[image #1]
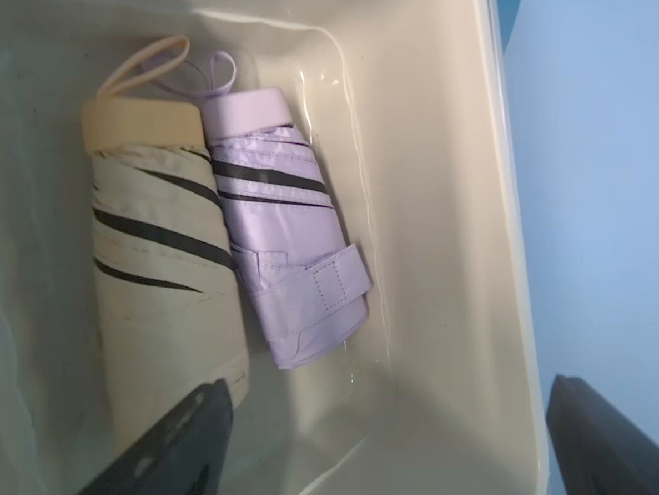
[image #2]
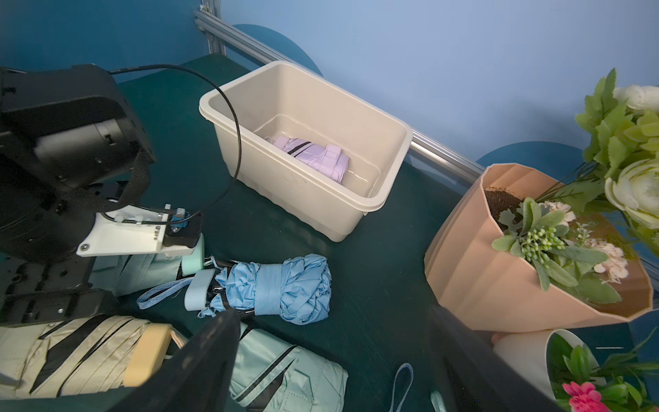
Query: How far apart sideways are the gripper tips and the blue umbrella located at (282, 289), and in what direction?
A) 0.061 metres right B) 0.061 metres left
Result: B)
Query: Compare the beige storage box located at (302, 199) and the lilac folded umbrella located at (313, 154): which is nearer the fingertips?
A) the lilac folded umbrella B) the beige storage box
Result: B)
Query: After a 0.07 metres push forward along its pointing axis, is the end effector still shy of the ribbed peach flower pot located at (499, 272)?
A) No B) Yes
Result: B)
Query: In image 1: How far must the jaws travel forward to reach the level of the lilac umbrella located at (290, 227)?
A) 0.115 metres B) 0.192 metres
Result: A)
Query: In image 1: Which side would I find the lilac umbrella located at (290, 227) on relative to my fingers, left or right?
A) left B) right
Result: A)
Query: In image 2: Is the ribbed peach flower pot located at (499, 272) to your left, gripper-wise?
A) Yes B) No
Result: B)
